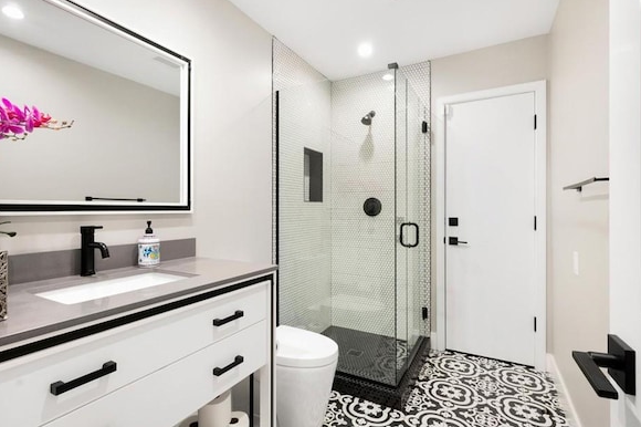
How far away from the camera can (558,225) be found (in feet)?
7.40

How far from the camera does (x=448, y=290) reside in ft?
9.51

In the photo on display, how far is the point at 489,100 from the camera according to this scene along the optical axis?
276 centimetres

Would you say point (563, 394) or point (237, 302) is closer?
point (237, 302)

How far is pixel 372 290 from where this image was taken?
95.5 inches

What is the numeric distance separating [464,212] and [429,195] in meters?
0.32

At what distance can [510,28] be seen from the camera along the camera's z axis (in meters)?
2.45

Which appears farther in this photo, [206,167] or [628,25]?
[206,167]

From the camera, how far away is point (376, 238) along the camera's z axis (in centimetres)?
241

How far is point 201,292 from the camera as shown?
1.12 meters

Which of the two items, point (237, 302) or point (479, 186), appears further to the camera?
point (479, 186)

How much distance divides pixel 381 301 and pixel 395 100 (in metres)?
1.40

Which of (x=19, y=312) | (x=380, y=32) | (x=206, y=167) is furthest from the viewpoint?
(x=380, y=32)

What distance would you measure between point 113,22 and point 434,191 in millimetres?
2476

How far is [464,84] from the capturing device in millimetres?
2829

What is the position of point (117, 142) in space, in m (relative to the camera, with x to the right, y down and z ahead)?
(-0.90, -0.32, 1.46)

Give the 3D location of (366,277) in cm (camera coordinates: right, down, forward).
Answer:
(33, 46, 247)

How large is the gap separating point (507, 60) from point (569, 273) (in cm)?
172

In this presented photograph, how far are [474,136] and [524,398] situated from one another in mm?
1908

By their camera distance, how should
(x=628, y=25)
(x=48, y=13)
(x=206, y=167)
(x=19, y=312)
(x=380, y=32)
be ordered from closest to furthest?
(x=628, y=25)
(x=19, y=312)
(x=48, y=13)
(x=206, y=167)
(x=380, y=32)

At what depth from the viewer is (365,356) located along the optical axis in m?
2.35

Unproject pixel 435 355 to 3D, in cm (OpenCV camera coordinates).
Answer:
(95, 118, 283)

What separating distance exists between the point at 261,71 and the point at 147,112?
0.99 meters
